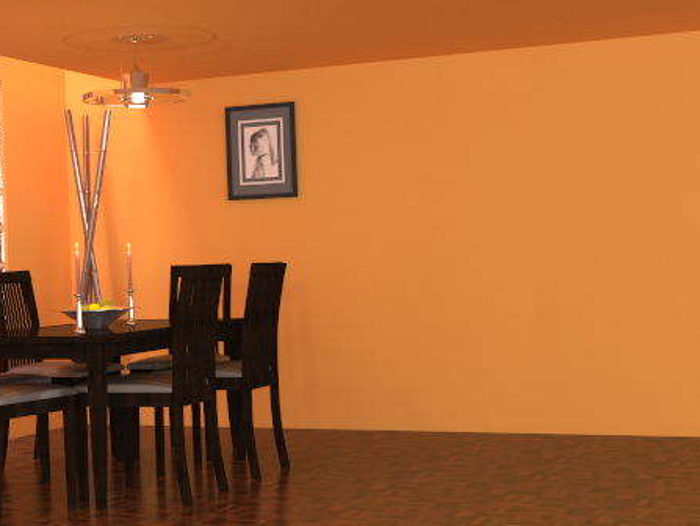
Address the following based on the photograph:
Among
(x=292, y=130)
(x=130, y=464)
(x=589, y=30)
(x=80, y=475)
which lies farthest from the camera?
(x=292, y=130)

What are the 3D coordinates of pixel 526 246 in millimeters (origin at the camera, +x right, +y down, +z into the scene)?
(779, -74, 6283)

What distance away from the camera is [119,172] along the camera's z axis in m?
6.96

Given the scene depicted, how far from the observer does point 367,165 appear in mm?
6523

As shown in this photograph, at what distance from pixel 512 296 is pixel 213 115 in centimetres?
171

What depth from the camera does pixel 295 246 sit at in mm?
6650

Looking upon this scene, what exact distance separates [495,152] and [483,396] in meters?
1.10

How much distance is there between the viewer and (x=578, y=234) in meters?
6.21

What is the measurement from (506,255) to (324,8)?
1.74 m

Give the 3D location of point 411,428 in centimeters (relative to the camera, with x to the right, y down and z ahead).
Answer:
(28, 76, 647)

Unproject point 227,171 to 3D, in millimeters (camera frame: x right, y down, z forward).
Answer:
(-595, -446, 6732)

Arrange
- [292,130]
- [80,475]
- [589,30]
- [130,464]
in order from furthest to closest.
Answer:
[292,130] > [589,30] > [130,464] > [80,475]

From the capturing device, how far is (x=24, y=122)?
6.68 metres

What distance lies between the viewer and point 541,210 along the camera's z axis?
626 centimetres

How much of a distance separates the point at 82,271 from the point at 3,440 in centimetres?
135

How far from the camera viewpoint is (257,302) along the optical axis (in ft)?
17.2

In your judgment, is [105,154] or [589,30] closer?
[589,30]

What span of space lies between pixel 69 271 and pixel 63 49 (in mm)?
1682

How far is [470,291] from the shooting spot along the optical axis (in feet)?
20.9

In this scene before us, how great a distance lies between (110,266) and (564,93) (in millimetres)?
2410

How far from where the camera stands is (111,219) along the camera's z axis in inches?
275

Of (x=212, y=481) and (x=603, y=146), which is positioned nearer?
(x=212, y=481)

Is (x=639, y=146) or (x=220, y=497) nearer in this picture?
(x=220, y=497)
